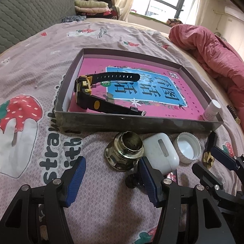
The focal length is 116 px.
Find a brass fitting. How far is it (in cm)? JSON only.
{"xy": [126, 150], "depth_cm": 11.6}
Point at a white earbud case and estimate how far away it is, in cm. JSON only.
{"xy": [160, 152], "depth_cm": 13.0}
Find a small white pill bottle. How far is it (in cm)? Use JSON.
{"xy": [212, 112], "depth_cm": 16.7}
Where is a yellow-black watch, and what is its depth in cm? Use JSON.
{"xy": [85, 90], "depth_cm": 13.2}
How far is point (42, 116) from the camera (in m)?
0.15
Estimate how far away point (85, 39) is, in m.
0.36
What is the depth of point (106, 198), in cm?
11.1
